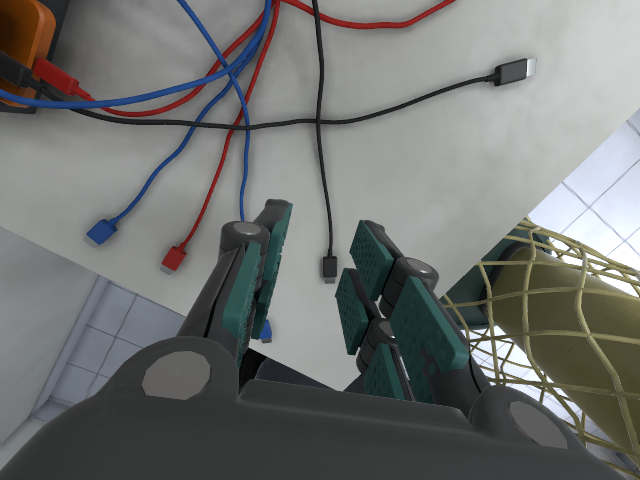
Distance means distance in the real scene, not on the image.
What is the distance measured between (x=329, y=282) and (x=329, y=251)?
3.8 cm

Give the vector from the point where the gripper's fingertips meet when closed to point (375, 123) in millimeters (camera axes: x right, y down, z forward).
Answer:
(53, -121, 106)

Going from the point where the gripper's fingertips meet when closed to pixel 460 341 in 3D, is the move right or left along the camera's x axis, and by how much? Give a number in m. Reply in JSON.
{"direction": "right", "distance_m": 0.035}

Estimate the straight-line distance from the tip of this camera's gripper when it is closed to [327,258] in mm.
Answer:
149

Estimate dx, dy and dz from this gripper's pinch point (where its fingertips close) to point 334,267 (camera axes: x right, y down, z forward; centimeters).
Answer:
(1.8, 1.6, 15.2)

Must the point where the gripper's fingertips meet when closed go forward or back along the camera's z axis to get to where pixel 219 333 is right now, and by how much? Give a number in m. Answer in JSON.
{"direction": "back", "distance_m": 0.079}

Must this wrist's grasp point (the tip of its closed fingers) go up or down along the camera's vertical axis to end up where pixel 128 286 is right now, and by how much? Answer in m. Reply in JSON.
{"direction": "down", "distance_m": 0.038}

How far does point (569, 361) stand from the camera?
2.112ft

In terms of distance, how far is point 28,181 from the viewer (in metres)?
0.24

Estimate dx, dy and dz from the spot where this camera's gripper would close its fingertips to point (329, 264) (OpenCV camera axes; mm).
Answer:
(12, 12, 150)

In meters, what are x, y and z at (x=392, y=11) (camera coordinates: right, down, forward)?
(0.058, -0.182, 0.204)

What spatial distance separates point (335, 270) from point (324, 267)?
0.01 metres

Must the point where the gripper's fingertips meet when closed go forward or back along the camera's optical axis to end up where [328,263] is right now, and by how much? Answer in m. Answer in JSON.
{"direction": "forward", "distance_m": 0.150}

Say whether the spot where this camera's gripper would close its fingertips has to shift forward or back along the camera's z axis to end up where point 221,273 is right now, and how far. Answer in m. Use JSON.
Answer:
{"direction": "back", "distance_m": 0.062}

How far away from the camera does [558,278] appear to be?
0.71m

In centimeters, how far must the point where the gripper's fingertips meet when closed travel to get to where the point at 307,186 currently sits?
14.2

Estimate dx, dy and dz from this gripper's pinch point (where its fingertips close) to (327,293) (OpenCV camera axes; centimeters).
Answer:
(1.1, 4.9, 17.4)

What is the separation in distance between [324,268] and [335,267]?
12mm

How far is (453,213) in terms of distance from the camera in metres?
0.27

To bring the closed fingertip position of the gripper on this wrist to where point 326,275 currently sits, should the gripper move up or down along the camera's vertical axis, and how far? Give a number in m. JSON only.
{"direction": "down", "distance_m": 0.025}
